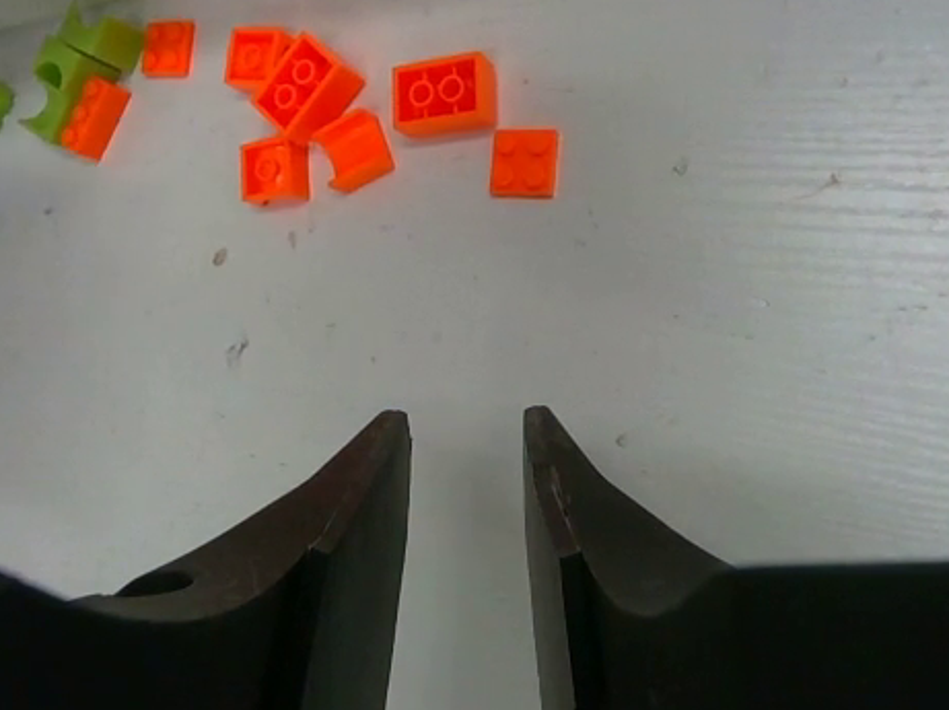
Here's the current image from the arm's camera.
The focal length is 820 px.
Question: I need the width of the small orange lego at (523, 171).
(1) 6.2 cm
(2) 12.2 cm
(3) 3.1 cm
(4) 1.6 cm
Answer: 4

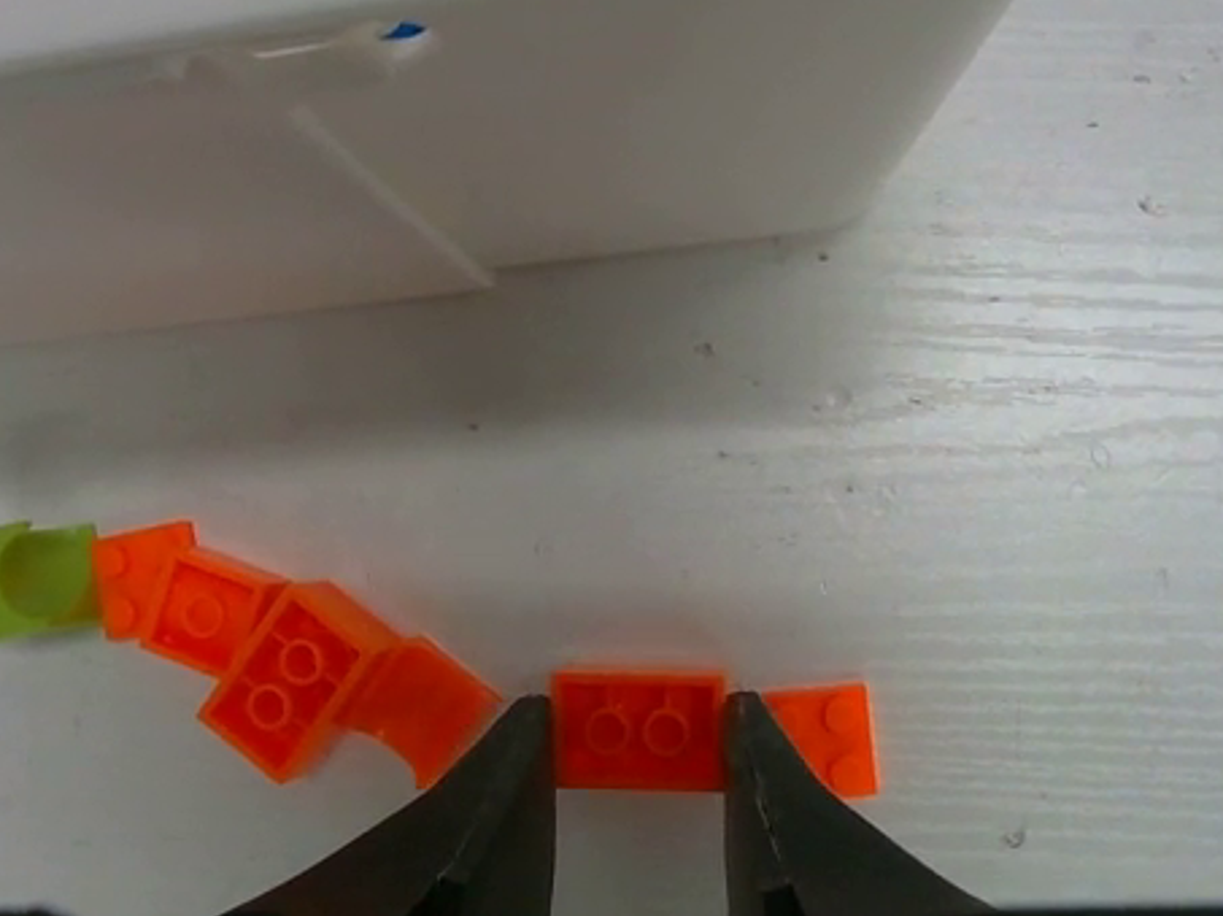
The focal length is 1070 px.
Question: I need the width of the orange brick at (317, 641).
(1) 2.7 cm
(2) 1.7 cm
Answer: 2

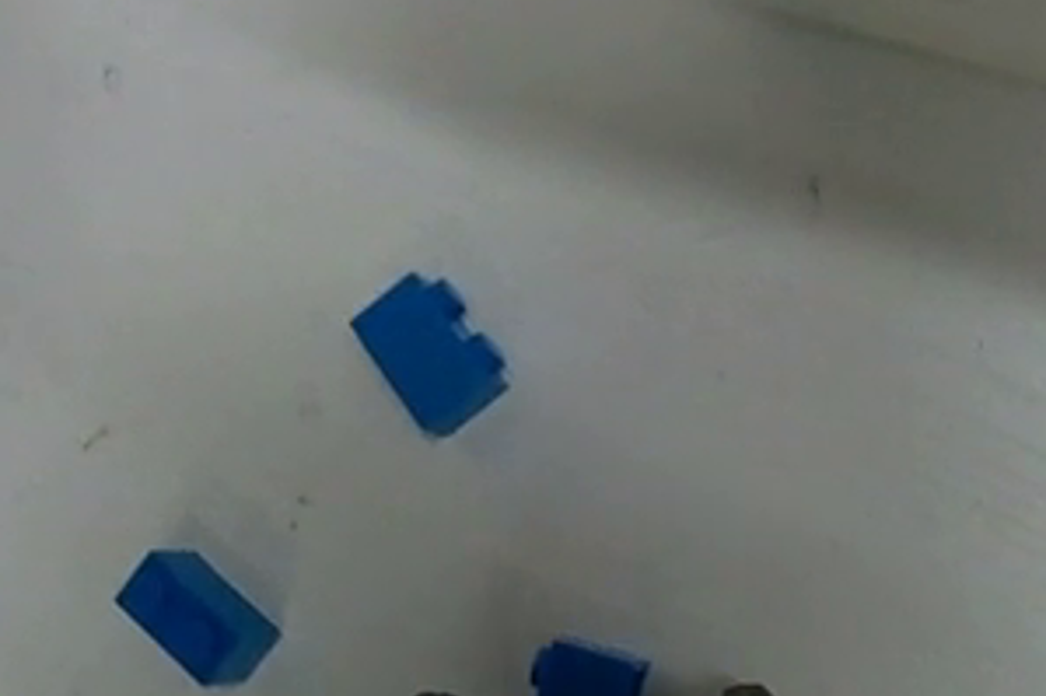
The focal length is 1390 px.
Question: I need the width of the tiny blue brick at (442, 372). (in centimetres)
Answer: 1.1 cm

